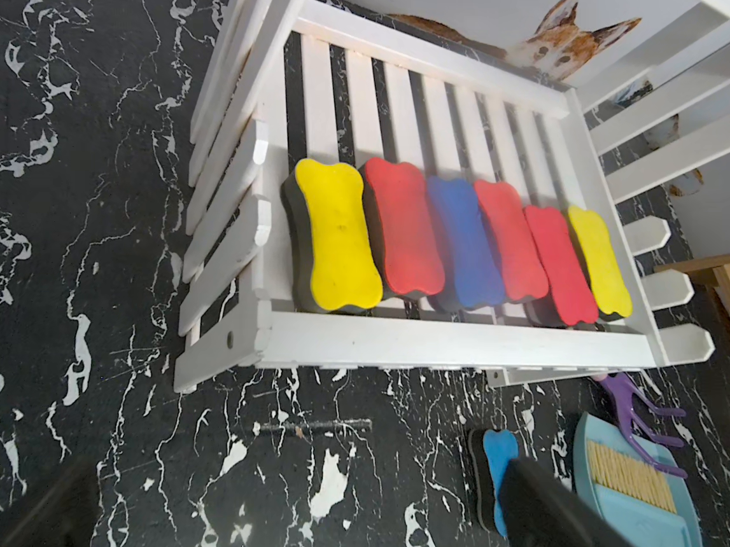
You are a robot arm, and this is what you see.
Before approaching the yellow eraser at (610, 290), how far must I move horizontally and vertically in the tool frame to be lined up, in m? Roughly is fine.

0.20 m right, 0.06 m down

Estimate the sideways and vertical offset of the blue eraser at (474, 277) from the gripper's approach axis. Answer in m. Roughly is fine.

0.09 m right, 0.03 m down

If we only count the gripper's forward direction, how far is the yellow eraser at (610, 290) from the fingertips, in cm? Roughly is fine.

Around 17 cm

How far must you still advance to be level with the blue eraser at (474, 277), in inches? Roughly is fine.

Around 5 in

